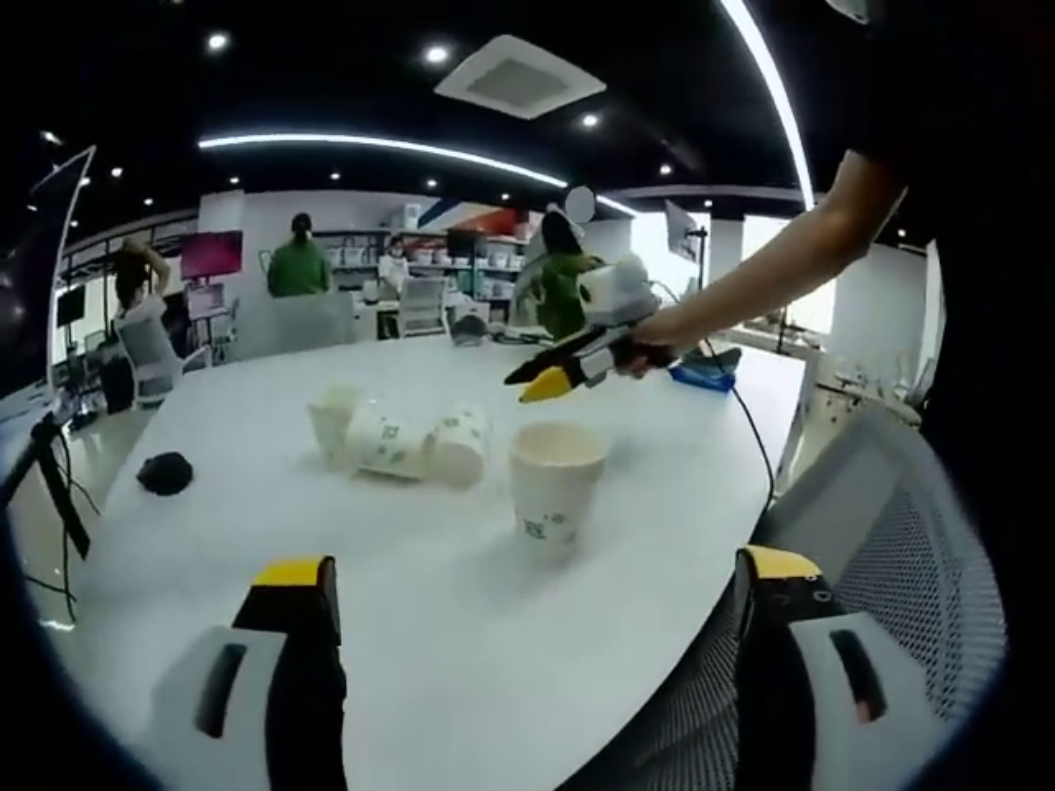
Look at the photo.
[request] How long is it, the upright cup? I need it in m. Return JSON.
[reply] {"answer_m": 0.093}
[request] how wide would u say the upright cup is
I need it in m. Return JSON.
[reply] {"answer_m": 0.060}
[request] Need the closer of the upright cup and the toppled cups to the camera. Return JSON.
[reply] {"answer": "upright cup"}
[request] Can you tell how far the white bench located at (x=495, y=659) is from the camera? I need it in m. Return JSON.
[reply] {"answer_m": 0.169}
